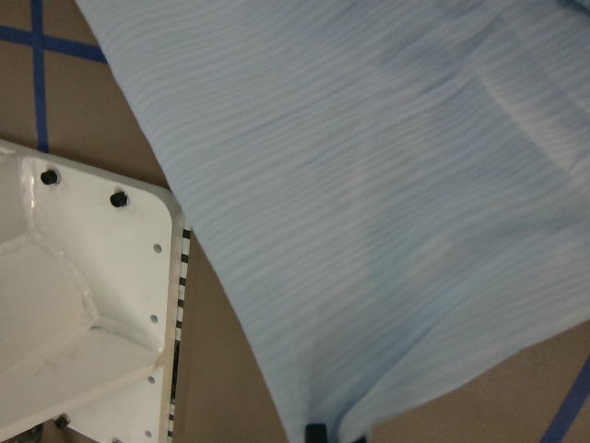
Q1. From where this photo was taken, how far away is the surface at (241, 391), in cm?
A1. It's 32.5 cm away.

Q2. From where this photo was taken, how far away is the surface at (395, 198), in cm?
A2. It's 23.1 cm away.

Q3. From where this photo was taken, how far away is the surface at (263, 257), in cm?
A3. It's 23.8 cm away.

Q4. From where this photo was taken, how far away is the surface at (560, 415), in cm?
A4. It's 25.0 cm away.

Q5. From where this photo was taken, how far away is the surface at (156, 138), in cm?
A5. It's 25.4 cm away.

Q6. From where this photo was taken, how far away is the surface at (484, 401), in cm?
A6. It's 26.3 cm away.

